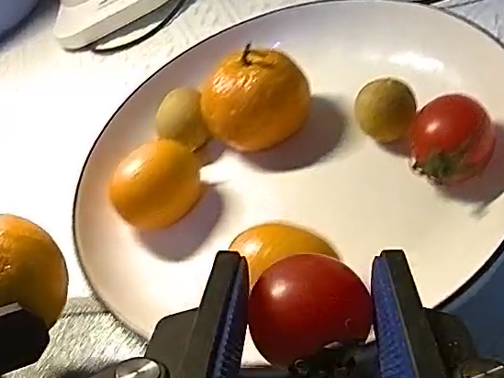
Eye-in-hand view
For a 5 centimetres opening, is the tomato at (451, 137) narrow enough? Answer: Yes.
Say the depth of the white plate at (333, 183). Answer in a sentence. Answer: The photo places the white plate at (333, 183) at a depth of 21.4 centimetres.
